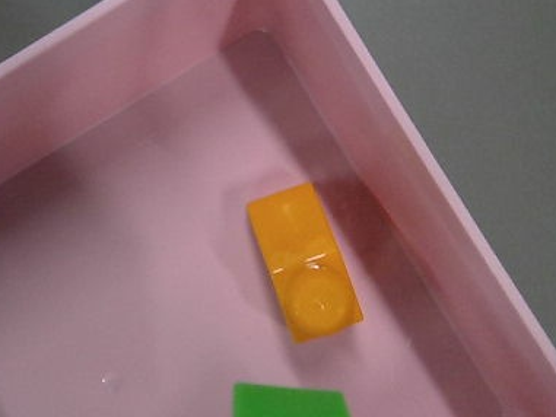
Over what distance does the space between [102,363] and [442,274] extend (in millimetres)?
163

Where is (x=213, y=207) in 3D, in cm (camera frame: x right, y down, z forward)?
(-3.1, 0.0, 32.3)

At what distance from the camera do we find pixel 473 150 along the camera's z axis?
1.060 feet

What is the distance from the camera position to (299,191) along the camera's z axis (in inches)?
11.84

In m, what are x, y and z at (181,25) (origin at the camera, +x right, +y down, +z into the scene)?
(-0.039, -0.074, 0.269)

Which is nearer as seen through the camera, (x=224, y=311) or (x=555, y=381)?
(x=555, y=381)

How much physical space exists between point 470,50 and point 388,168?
9.4cm

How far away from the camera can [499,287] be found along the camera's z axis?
223 mm

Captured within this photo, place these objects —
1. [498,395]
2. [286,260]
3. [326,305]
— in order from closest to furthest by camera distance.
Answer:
[326,305], [286,260], [498,395]

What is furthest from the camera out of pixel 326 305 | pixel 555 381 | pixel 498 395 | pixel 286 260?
pixel 498 395

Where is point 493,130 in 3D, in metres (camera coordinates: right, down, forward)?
(0.102, -0.037, 0.323)

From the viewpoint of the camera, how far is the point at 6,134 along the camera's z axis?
27.3 centimetres

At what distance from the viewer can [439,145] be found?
0.323 meters

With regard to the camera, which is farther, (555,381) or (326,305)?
(326,305)

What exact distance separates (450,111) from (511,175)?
0.041 m

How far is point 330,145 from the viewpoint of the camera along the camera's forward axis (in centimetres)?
32.3

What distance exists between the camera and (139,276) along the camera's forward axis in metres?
0.322

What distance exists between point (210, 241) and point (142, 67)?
0.289 feet

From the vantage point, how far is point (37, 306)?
0.322m

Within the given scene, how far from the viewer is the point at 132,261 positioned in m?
0.323

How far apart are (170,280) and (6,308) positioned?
81mm

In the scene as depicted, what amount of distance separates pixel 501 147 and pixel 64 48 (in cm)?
20.4

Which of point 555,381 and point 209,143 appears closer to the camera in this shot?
point 555,381
